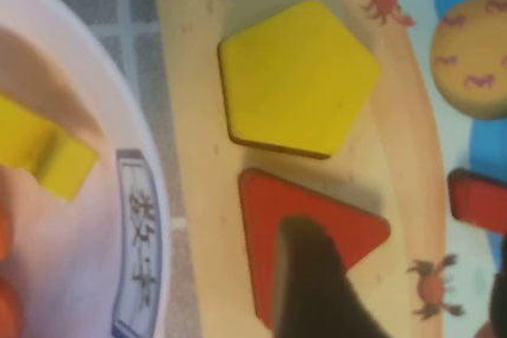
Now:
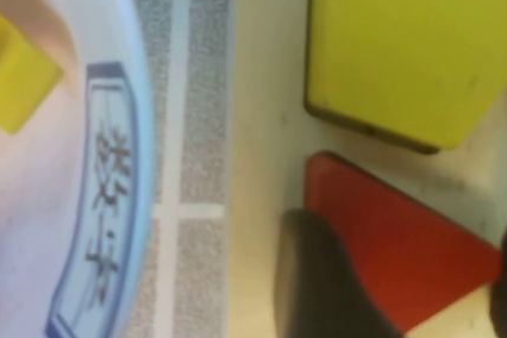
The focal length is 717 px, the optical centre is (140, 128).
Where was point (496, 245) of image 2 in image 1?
[386, 218]
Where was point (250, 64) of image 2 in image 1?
[186, 114]
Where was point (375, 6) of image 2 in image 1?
[264, 62]
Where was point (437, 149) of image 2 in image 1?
[328, 155]
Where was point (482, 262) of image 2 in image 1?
[372, 230]
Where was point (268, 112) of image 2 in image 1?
[204, 146]
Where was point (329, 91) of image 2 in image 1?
[245, 125]
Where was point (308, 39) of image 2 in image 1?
[223, 91]
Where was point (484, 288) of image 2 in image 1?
[381, 249]
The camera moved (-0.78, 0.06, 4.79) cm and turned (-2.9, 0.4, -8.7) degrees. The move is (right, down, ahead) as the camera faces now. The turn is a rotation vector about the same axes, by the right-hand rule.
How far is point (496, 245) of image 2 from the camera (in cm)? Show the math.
Same point in image 1: (386, 218)
Lens distortion: small
Without the rotation = (386, 218) rotated by (2.9, -0.4, 8.7) degrees = (365, 217)
Shift in x = 365 - 496 = -131 px
Pixels from centre = 365 - 140 = 225 px
Depth = (focal length · move right - pixels from centre · move ahead) / shift = (717 · (-0.78) - 225 · 4.79) / (-131) = (-559.26 - 1077.75) / (-131) = -1637.01 / (-131) = 12.5 cm
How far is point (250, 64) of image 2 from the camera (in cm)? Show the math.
Same point in image 1: (186, 114)
Lens distortion: small
Without the rotation = (186, 114) rotated by (2.9, -0.4, 8.7) degrees = (185, 85)
Shift in x = 185 - 250 = -65 px
Pixels from centre = 185 - 140 = 45 px
Depth = (focal length · move right - pixels from centre · move ahead) / shift = (717 · (-0.78) - 45 · 4.79) / (-65) = (-559.26 - 215.55) / (-65) = -774.81 / (-65) = 11.9 cm
